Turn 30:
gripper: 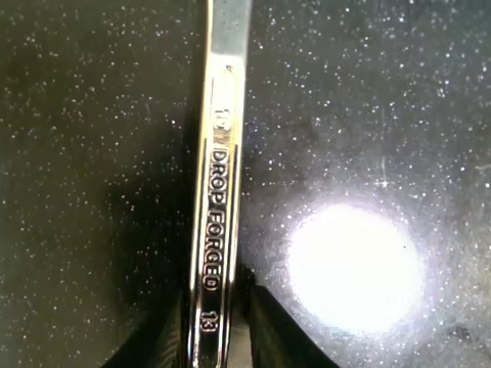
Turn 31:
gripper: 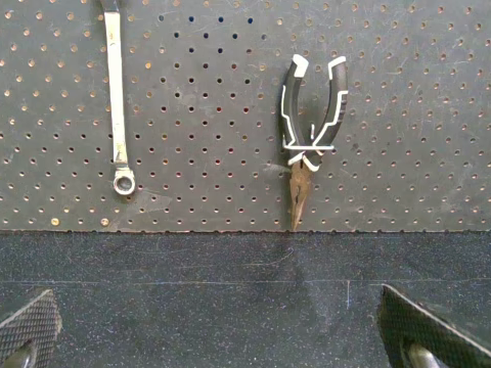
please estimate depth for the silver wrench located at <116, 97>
around 28.8cm

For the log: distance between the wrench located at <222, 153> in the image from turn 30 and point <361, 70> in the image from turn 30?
around 4.5cm

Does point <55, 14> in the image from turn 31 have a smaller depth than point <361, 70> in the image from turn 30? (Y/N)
N

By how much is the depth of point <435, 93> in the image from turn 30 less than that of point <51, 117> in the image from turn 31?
19.3cm

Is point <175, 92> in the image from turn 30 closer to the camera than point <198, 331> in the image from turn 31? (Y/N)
Y

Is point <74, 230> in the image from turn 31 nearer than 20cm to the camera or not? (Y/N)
N

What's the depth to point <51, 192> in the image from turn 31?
around 31.7cm

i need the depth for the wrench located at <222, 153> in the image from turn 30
around 9.0cm

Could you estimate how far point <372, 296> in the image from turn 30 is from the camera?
around 10.3cm

